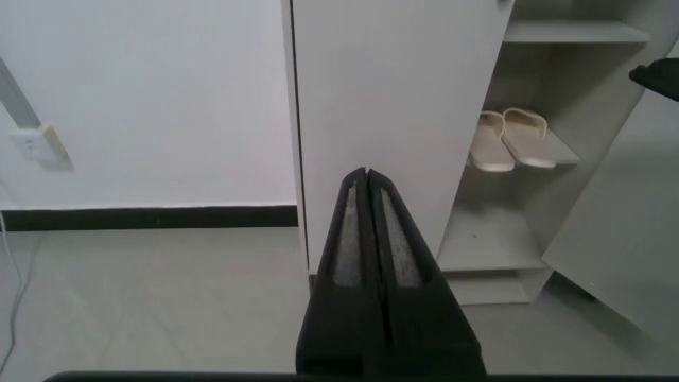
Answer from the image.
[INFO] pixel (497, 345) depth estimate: 676 mm.
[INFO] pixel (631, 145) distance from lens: 467 mm.
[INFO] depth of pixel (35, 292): 740 mm.
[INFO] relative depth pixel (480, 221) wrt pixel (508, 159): 198 mm.
